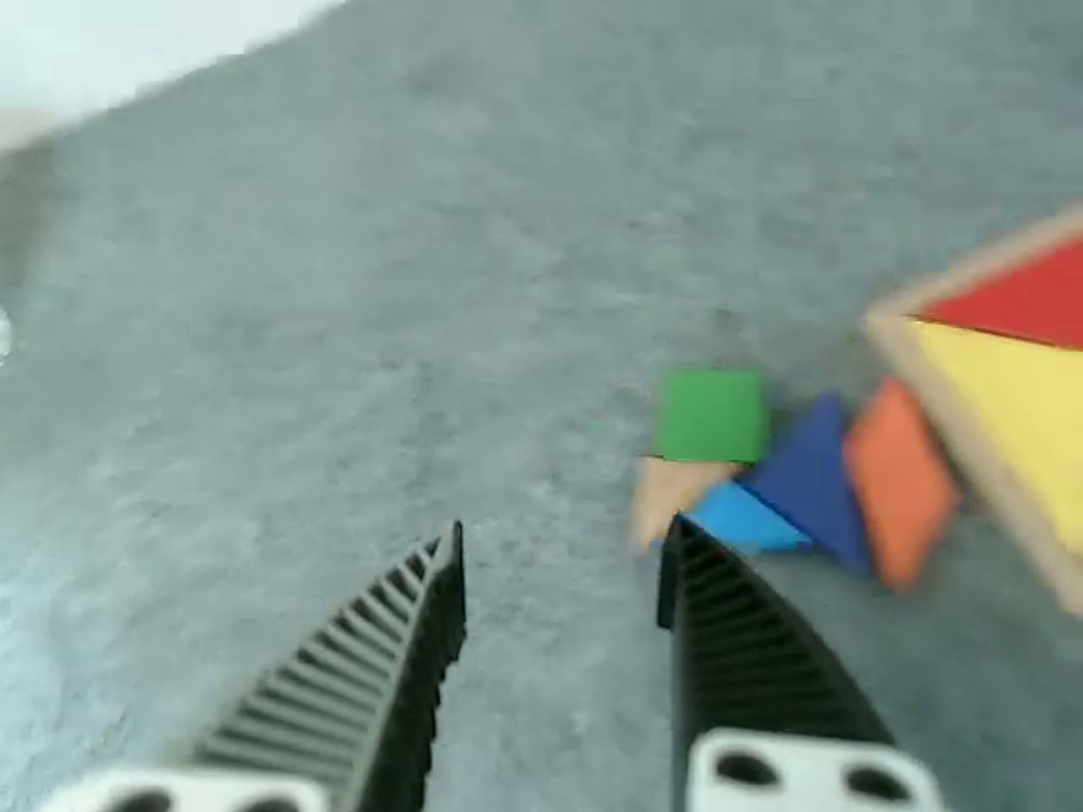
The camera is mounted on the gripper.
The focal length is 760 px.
Should a gripper that must stay clear of the red triangle at (1033,303) avoid moving left from the tan triangle at (670,486), as seen by the camera?
Options: yes | no
-> no
If the wrist camera were rolled a full turn about its viewing axis before the shot, which side of the green square would the yellow triangle at (1021,388) appear on, right or left?
Options: left | right
-> right
Splitting the picture with one vertical line so the blue triangle at (731,515) and the red triangle at (1033,303) land on different sides, which side gets the blue triangle at (731,515): left or right?
Options: left | right
-> left
To help someone find the green square, should I tell them to look right of the yellow triangle at (1021,388) in the image?
Options: yes | no
-> no
